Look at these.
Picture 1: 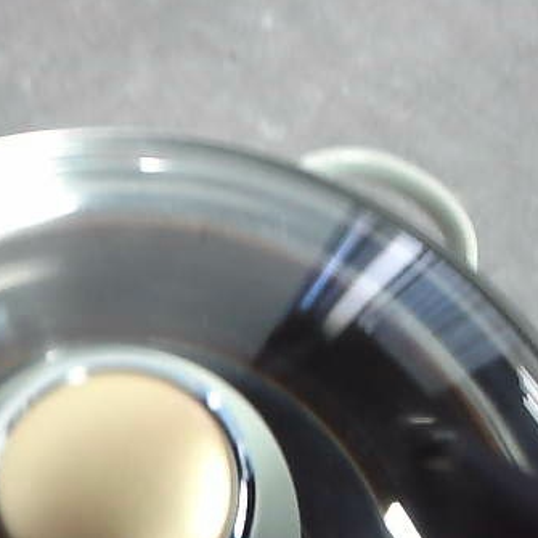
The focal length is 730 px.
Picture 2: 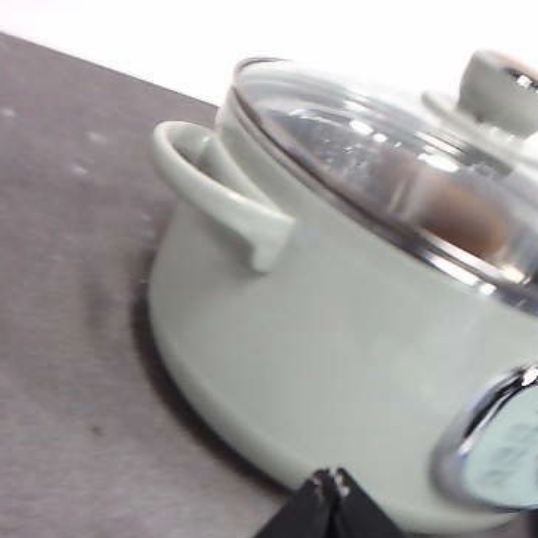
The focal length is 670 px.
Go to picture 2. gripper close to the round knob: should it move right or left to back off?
left
